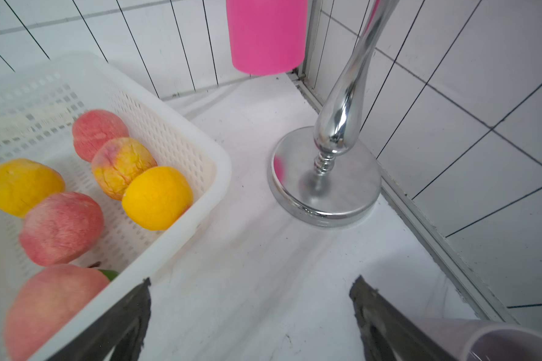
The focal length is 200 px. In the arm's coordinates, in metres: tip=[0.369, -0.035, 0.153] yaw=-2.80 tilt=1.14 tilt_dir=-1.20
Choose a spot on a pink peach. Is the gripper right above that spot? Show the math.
Pink peach: pixel (62, 228)
Spot straight below the gripper: (259, 324)
Gap right in the picture ≈ -0.195 m
Gap up in the picture ≈ 0.068 m
Picture right, in the arm's axes = (cos(yaw), sin(yaw)) = (cos(-2.80), sin(-2.80)) = (-0.942, -0.335)
Picture up, in the arm's axes = (-sin(yaw), cos(yaw)) = (0.335, -0.942)
Move = gap right · picture right + gap up · picture up = -0.195 · (-0.942, -0.335) + 0.068 · (0.335, -0.942) = (0.206, 0.001) m
Goal = tip + move = (0.369, -0.035) + (0.206, 0.001) = (0.575, -0.034) m
Length of the move = √(0.206² + 0.001²) = 0.206 m
Lined up (within 0.02 m)? 0.206 ≥ 0.02, so no
